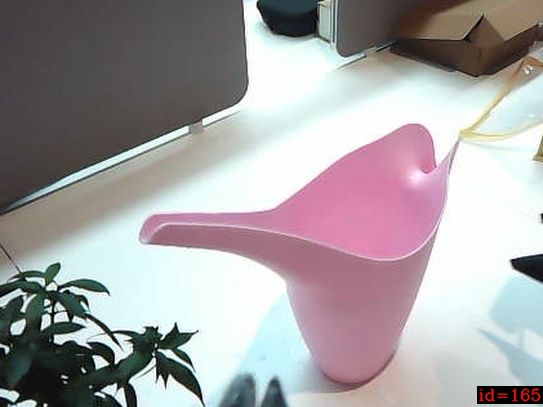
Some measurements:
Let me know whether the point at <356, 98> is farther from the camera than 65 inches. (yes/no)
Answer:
No
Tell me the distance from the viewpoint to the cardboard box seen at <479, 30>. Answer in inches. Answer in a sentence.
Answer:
It's about 38.6 inches away.
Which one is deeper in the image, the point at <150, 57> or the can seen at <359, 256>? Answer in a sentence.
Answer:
The farther one is the point at <150, 57>.
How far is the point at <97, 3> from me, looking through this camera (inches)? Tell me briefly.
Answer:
Somewhere near 28.0 inches.
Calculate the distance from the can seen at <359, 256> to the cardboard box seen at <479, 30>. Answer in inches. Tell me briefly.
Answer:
Just about 28.2 inches.
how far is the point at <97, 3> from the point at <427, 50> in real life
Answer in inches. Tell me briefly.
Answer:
Looks like 25.2 inches.
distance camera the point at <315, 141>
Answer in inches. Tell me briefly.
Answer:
Around 35.5 inches.
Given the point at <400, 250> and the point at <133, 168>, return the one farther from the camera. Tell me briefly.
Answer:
The point at <133, 168>, I'd say.
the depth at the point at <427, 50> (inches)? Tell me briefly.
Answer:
43.2 inches or so.
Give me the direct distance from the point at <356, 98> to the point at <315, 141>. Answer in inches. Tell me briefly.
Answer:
Roughly 6.0 inches in a straight line.
